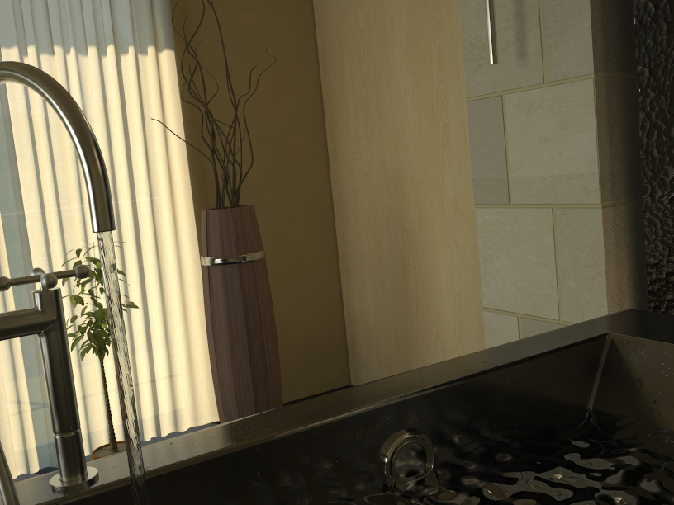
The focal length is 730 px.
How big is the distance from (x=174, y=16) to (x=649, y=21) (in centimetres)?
208

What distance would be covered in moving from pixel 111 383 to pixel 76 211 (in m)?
0.71

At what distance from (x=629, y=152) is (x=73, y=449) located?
1476 mm

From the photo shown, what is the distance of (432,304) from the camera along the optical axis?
2947mm

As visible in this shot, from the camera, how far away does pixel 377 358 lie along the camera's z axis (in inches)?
133

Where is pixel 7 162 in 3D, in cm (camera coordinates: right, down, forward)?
(-123, -34, 277)

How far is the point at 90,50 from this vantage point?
2.89 meters

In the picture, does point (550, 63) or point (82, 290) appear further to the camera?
point (82, 290)

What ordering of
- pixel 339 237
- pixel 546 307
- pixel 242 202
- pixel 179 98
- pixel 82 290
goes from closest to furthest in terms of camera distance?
pixel 546 307, pixel 82 290, pixel 179 98, pixel 242 202, pixel 339 237

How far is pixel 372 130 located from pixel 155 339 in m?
1.27

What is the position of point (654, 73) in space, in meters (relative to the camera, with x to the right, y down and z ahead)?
(0.70, -0.40, 1.60)

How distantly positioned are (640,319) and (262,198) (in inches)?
87.6

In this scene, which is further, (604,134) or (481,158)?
(481,158)

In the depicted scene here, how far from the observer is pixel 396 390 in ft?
3.48

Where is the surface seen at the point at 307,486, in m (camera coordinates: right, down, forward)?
(-0.04, 0.31, 0.96)

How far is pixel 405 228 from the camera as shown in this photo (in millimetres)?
3032

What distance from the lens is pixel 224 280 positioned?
95.8 inches

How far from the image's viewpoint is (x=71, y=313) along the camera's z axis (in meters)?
2.91

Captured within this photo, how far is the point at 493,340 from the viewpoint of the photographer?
7.10ft

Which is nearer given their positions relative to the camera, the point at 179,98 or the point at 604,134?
the point at 604,134

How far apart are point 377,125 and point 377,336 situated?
37.6 inches

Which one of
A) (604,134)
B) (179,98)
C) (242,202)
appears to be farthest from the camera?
(242,202)

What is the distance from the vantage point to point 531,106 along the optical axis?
74.8 inches
